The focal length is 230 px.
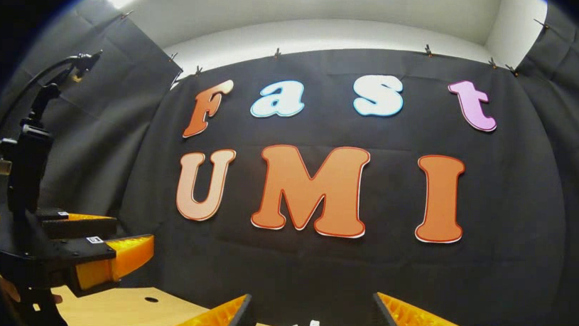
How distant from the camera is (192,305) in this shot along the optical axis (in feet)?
2.103

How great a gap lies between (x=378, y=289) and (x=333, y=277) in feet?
0.451

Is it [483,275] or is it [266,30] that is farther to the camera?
[266,30]

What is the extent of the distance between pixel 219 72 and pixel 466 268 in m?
1.493

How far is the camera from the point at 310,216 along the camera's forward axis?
655 millimetres

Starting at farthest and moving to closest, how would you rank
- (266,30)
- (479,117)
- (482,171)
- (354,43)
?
(266,30) > (354,43) > (479,117) > (482,171)

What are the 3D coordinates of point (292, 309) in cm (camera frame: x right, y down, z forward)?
(-0.2, 50.0, 56.2)

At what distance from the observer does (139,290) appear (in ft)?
2.077

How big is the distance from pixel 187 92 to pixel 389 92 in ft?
3.525

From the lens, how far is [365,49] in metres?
0.916

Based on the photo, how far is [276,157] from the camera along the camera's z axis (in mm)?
779

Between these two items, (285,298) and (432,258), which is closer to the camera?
(432,258)

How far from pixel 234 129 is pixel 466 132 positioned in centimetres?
87.9

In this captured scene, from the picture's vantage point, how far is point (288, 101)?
88.9 centimetres

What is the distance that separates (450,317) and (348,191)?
0.553 meters

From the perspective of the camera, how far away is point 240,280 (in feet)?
2.143

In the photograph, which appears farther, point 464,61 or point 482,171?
point 464,61

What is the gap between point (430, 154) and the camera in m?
0.610

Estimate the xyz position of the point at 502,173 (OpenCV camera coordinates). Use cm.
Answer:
(67.9, -0.3, 49.7)

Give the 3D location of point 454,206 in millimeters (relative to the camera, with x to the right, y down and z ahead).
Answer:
(469, 120, 519)

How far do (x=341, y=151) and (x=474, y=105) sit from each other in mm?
576

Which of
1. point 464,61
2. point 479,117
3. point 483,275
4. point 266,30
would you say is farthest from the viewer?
point 266,30

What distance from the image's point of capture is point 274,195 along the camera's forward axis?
0.723 m
